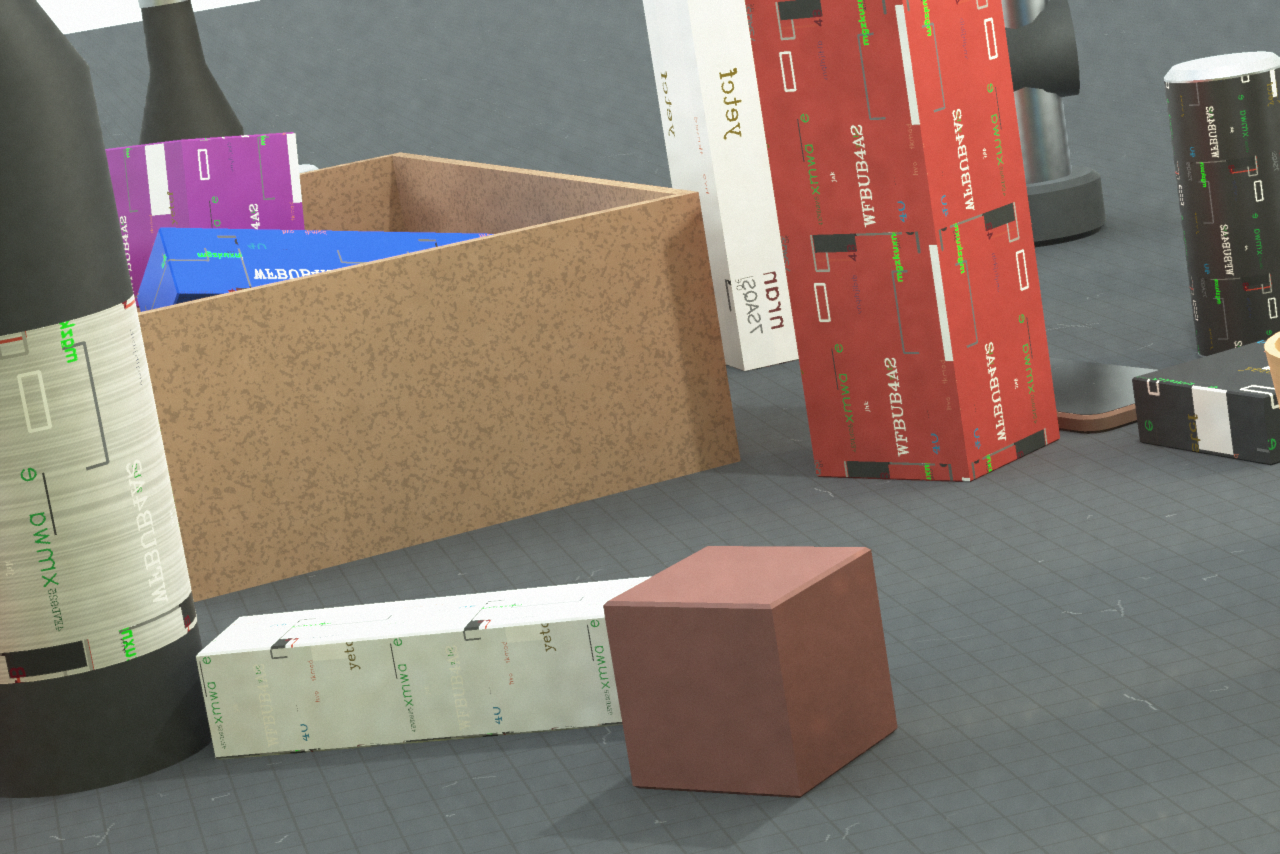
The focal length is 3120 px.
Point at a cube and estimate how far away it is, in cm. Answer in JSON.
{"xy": [751, 669], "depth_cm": 91.2}
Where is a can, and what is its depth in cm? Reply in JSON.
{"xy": [1229, 193], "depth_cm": 136.8}
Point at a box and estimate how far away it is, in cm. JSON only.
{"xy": [412, 671], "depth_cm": 102.4}
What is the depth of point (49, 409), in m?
1.01
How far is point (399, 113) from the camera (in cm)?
317.8
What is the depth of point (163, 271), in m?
1.35
